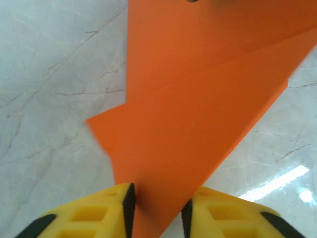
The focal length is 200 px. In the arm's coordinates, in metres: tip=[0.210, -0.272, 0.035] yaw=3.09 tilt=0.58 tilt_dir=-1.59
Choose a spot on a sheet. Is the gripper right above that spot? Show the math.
Sheet: at (198, 124)
Spot straight below the gripper: (157, 193)
Error right in the picture ≈ 0.018 m
Error up in the picture ≈ 0.032 m
Picture right, in the arm's axes = (cos(yaw), sin(yaw)) = (cos(3.09), sin(3.09)) = (-0.999, 0.052)
Picture up, in the arm's axes = (-sin(yaw), cos(yaw)) = (-0.052, -0.999)
Move = error right × picture right + error up × picture up = 0.018 × (-0.999, 0.052) + 0.032 × (-0.052, -0.999) = (-0.020, -0.031) m
Target = tip + move = (0.210, -0.272) + (-0.020, -0.031) = (0.190, -0.303) m
Distance to move = √((-0.020)² + (-0.031)²) = 0.037 m
Lined up (within 0.02 m)? 0.037 ≥ 0.02, so no
